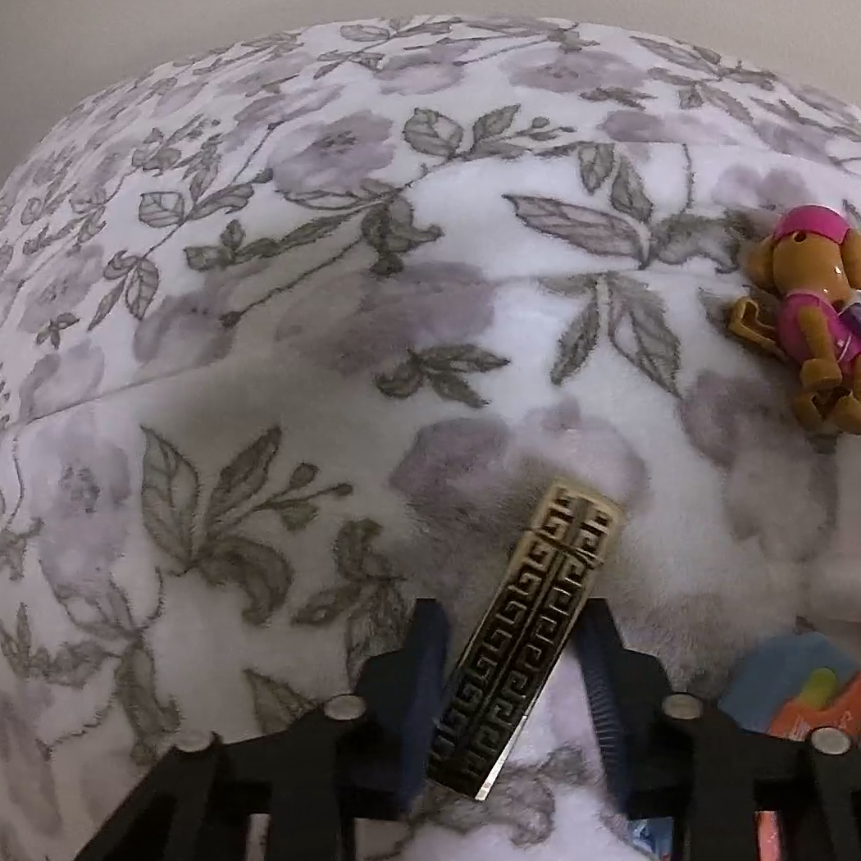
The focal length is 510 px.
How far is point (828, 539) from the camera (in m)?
0.128
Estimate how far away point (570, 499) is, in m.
0.128
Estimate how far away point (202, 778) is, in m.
0.056
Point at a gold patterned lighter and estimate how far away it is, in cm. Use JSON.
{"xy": [510, 656], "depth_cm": 11.6}
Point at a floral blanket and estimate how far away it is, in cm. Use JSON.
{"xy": [255, 371], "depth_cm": 14.6}
